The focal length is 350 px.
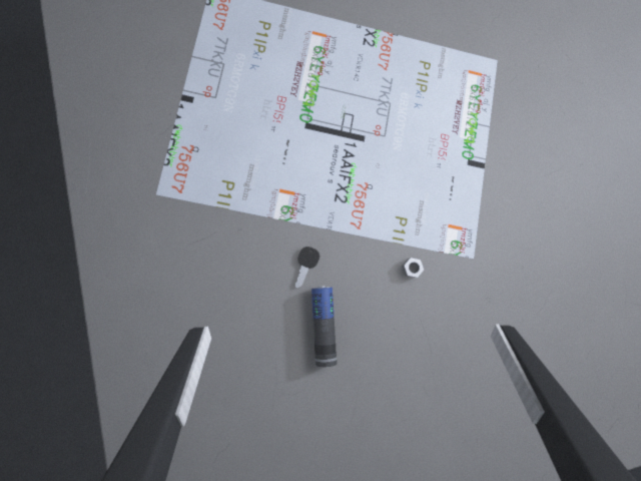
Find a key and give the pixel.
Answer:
(306,263)

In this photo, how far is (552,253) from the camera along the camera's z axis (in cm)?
34.7

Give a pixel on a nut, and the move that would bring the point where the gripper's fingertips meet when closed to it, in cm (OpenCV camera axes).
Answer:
(418,267), offset (7.9, -0.8, 20.0)

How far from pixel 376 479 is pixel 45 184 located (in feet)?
4.31

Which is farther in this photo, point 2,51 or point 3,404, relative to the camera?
point 2,51

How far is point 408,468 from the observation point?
0.31 m

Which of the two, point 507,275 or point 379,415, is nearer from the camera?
point 379,415

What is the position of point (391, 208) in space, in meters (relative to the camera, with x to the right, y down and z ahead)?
(0.067, -0.030, 0.334)

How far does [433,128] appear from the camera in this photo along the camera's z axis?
349mm

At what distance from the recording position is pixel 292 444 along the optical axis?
0.30 m

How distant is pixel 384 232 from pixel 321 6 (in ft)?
0.77

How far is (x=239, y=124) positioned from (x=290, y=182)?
7.2 centimetres

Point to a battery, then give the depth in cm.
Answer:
[324,327], 29.5 cm

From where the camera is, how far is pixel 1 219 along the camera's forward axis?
1.11 meters

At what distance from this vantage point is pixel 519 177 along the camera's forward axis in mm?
353

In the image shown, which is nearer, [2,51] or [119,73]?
[119,73]

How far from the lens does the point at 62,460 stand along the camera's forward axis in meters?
1.05

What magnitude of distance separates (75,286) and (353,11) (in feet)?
3.82

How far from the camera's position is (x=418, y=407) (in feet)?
1.03

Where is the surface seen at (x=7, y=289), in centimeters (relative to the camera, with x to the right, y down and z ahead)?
(-96.4, 15.0, 109.0)
